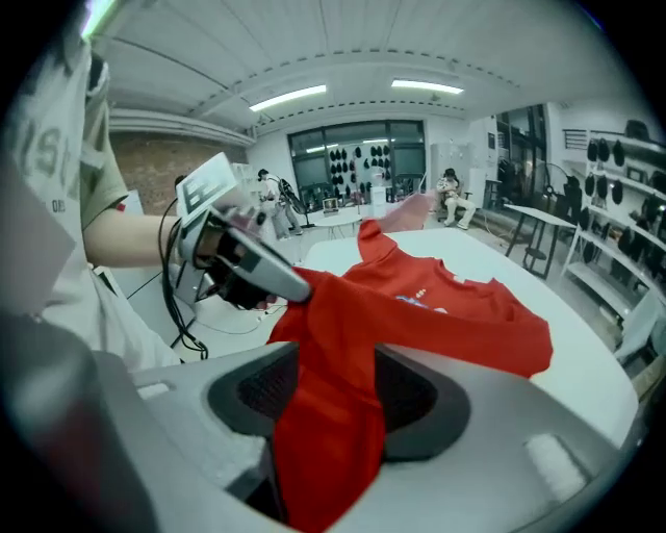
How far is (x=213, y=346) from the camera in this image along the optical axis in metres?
1.139

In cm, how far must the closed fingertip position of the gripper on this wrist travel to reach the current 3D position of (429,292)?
25.2

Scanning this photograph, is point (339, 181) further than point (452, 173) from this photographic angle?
Yes

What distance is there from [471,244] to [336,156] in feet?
13.833

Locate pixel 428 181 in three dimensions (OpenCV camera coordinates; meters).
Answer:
(2.487, -2.246, 3.433)

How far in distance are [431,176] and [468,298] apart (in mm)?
4408

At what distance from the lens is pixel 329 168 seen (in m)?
3.711

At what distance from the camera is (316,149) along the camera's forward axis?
11.491ft

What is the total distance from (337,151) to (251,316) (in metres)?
4.169

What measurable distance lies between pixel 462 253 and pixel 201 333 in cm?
209.2

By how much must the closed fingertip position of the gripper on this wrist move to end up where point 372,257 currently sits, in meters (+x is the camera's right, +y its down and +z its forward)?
(0.114, -0.080, 0.315)

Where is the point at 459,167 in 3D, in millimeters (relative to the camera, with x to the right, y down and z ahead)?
(2978, -2369, 2720)

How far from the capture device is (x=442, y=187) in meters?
2.734

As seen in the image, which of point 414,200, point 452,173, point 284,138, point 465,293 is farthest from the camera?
point 284,138

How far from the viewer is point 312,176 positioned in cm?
383.7

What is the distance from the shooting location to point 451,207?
2.642 metres

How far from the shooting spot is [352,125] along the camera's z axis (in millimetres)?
3153

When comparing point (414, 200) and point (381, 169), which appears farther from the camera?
point (381, 169)

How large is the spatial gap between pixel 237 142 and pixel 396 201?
420.2 centimetres

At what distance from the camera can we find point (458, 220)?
278.6cm

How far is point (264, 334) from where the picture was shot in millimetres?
1226

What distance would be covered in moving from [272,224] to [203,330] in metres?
2.778

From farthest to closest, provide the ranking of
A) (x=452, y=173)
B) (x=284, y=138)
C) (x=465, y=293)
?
(x=284, y=138) > (x=452, y=173) > (x=465, y=293)

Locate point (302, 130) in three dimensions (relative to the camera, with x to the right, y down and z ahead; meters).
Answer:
(-0.790, -3.515, 3.233)

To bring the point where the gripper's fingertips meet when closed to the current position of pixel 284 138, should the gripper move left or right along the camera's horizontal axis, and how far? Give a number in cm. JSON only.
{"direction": "left", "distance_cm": 122.0}

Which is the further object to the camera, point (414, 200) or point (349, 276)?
point (414, 200)
